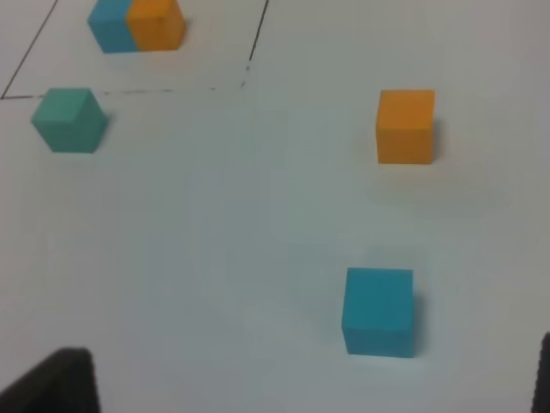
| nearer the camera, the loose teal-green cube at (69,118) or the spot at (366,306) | The spot at (366,306) |
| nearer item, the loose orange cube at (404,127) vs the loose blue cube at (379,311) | The loose blue cube |
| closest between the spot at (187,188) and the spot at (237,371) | The spot at (237,371) |
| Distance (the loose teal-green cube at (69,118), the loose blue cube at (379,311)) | 32 centimetres |
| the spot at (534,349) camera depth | 35 centimetres |
